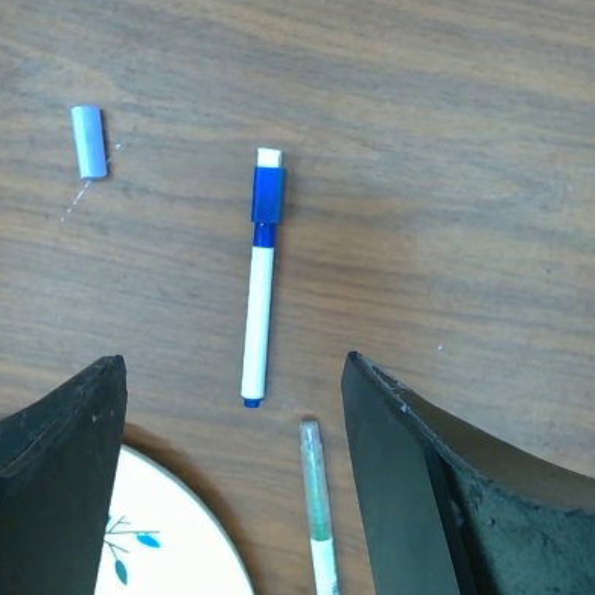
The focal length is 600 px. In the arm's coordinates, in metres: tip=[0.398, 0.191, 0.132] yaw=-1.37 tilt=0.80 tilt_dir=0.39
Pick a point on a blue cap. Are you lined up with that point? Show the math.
Blue cap: at (89, 119)
Spot straight below the gripper: (286, 311)
Gap right in the picture ≈ -0.083 m
Gap up in the picture ≈ 0.082 m
Picture right, in the arm's axes = (cos(yaw), sin(yaw)) = (cos(-1.37), sin(-1.37)) = (0.199, -0.980)
Picture up, in the arm's axes = (-sin(yaw), cos(yaw)) = (0.980, 0.199)
Move = gap right × picture right + gap up × picture up = -0.083 × (0.199, -0.980) + 0.082 × (0.980, 0.199) = (0.064, 0.098) m
New position = tip + move = (0.398, 0.191) + (0.064, 0.098) = (0.462, 0.289) m
Distance to move = √(0.064² + 0.098²) = 0.117 m
Lined up (within 0.02 m)? 0.117 ≥ 0.02, so no
